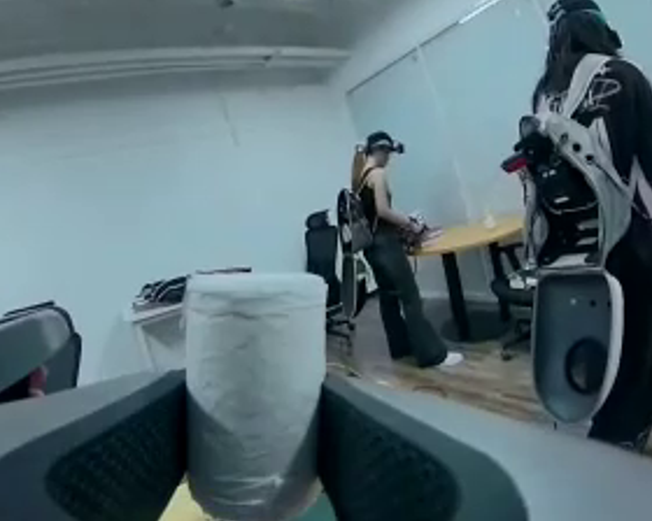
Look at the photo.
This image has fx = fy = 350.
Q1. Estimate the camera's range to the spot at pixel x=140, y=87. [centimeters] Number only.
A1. 247.3

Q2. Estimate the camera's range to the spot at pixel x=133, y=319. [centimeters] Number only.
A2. 217.9

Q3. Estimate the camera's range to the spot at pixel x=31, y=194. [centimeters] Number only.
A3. 202.0

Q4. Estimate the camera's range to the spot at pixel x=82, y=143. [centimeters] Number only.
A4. 222.8

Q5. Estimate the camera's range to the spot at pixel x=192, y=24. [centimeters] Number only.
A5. 261.5

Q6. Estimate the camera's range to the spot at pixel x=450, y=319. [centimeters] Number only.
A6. 282.0

